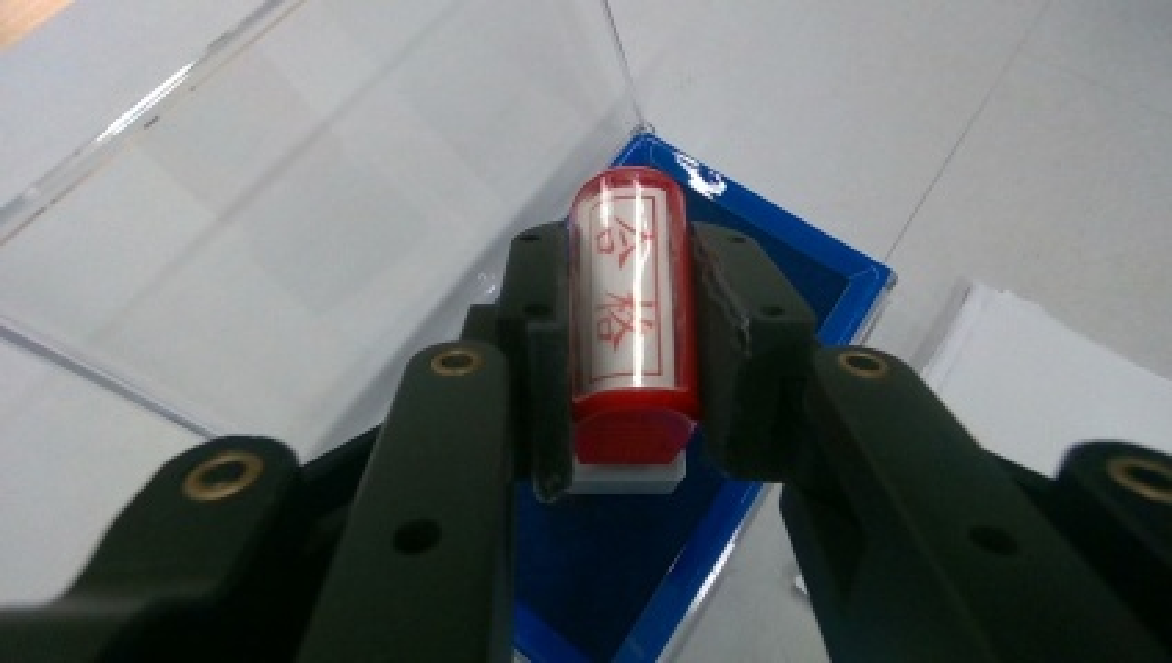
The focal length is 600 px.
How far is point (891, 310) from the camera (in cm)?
17.5
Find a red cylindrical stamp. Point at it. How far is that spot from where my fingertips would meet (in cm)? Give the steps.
Where the fingertips would meet: pixel (612, 305), depth ~ 10.8 cm
Red cylindrical stamp: pixel (631, 316), depth ~ 9.6 cm
Forward = object depth - fingertip depth = 9.6 - 10.8 = -1.2 cm
Right of the fingertips ~ 0.3 cm
Down from the fingertips ~ 0.2 cm
Distance = sqrt(forward**2 + right**2 + down**2) = sqrt((-1.2)**2 + 0.3**2 + 0.2**2) = 1.3 cm
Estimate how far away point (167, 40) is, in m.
0.221
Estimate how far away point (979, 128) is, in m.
0.199
